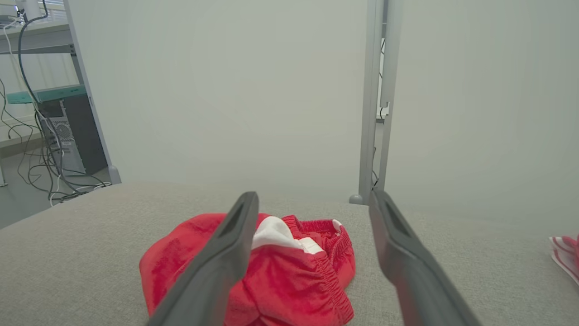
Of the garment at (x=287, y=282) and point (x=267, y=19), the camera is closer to the garment at (x=287, y=282).
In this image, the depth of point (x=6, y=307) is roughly 28.2 cm.
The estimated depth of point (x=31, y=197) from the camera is 152.7 cm.
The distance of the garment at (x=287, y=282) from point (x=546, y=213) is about 74.3 cm.
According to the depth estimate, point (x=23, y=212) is 135.4 cm from the camera.
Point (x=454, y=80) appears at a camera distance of 60.4 cm.
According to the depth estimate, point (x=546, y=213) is 60.6 cm from the camera.
